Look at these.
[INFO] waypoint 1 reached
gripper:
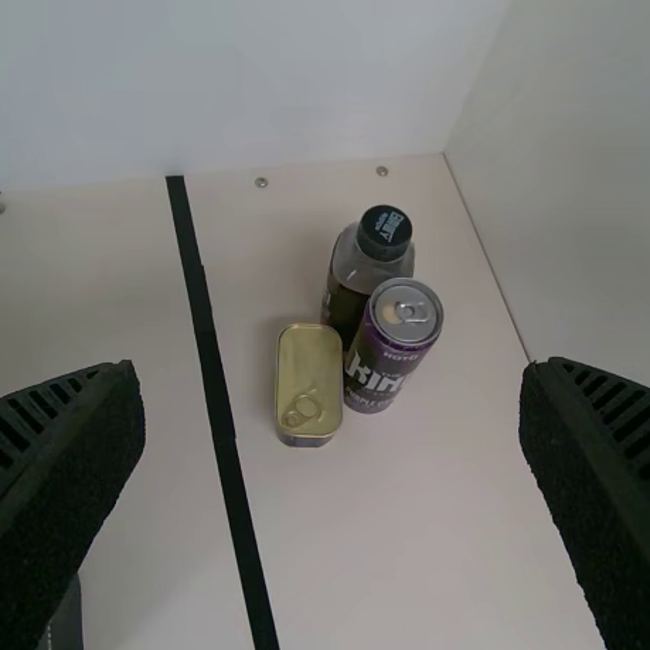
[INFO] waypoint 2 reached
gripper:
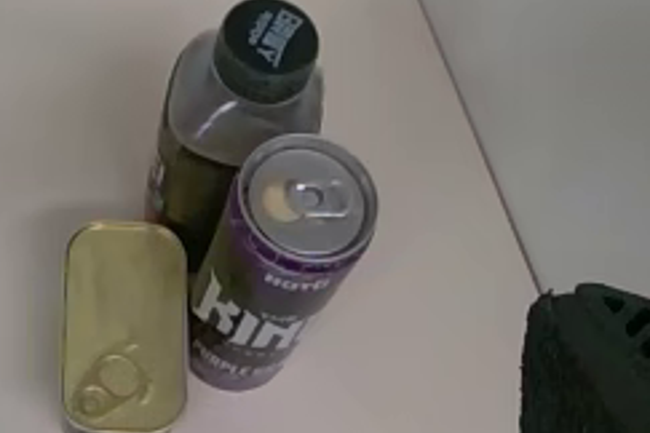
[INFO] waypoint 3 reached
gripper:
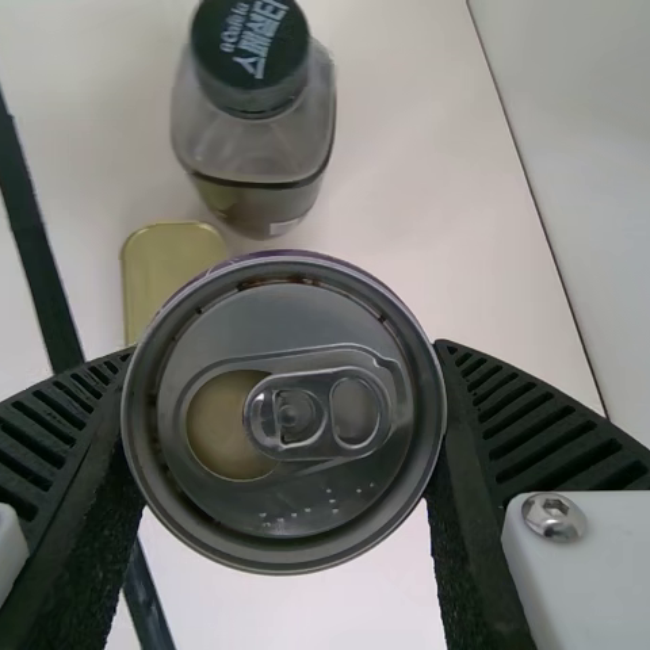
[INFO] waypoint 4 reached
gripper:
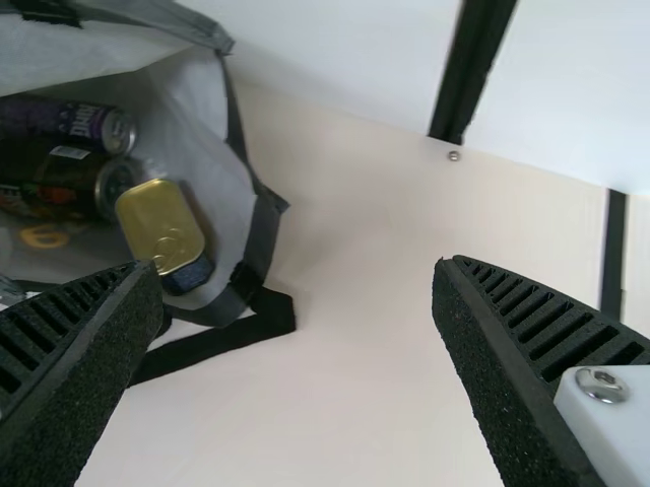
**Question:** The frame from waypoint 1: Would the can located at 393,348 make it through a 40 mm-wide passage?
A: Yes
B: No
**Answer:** B

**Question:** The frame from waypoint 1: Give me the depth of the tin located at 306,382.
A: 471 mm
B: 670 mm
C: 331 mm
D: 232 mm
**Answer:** A

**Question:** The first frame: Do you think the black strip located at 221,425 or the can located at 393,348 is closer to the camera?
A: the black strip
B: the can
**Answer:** B

